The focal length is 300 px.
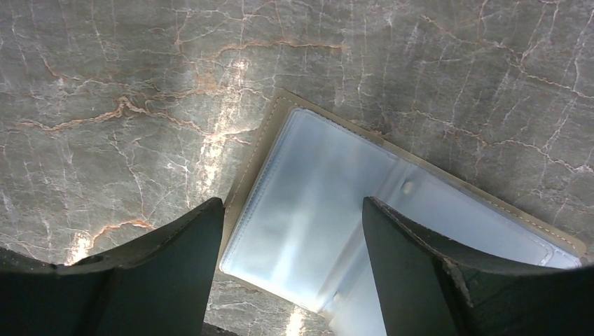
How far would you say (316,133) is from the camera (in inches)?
5.91

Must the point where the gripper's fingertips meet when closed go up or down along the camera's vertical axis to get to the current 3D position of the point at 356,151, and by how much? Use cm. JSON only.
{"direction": "up", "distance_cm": 2.6}

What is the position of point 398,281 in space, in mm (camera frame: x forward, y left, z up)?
(98, -34, -37)

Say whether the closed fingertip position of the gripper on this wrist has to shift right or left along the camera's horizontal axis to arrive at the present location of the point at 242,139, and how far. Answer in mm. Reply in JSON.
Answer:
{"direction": "left", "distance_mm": 26}

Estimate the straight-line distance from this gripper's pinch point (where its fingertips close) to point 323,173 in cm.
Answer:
2.2

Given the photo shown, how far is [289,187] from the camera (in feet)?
0.514

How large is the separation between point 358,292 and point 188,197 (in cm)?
10.8

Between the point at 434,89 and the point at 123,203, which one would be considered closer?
the point at 434,89

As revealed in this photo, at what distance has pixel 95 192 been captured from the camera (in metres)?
0.168

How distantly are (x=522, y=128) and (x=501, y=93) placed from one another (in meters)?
0.020

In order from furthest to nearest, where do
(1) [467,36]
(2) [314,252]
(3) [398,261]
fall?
(2) [314,252] > (1) [467,36] > (3) [398,261]

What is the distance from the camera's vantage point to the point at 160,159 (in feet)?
0.526

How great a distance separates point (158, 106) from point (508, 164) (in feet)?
0.581

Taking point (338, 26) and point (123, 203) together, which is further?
point (123, 203)

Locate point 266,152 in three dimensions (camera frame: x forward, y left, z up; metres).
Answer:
(0.155, 0.015, 0.008)

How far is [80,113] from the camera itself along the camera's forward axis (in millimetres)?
158

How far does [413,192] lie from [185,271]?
0.368 feet

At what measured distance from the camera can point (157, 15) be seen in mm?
144

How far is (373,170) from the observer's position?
152 mm

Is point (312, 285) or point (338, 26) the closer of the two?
point (338, 26)

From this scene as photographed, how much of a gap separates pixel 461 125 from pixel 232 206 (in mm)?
122

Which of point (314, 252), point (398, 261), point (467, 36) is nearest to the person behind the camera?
point (398, 261)

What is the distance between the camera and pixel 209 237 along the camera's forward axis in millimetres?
123

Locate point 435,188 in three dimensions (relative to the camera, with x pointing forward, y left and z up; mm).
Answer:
(152, -70, -10)

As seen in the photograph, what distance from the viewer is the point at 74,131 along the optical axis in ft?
0.527

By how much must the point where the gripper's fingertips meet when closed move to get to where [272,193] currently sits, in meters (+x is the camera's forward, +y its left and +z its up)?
(0.009, 0.011, 0.004)

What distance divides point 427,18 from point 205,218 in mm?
130
